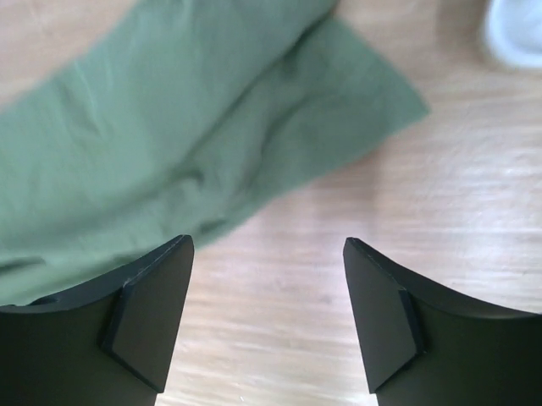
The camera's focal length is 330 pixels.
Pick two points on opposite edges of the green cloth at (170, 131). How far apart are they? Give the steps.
Physical size ~ 16.3 cm
Edges: (113, 30), (227, 231)
Size in pixels = sqrt((227 - 113)**2 + (231 - 30)**2) = 231 px
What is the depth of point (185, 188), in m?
0.229
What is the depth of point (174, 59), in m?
0.215
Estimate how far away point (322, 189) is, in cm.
21.1
